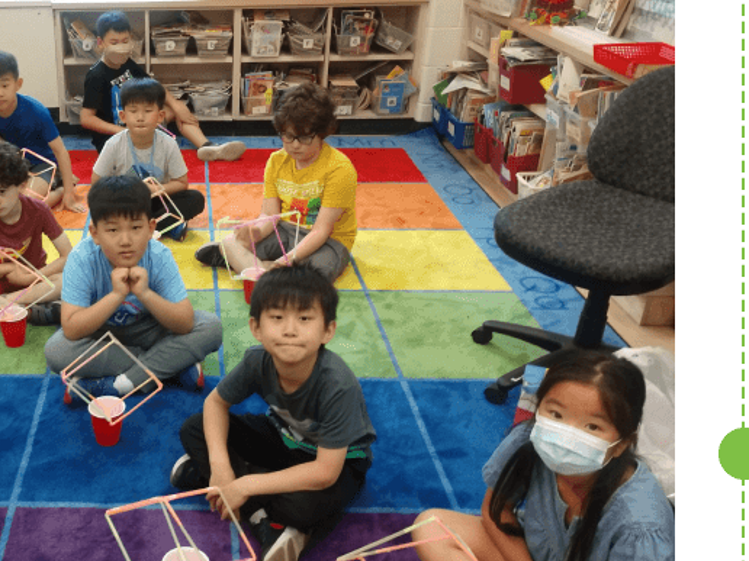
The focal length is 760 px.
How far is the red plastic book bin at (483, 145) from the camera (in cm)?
428.1
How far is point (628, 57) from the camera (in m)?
2.896
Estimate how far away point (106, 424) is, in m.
2.072
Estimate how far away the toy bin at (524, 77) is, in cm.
383.4
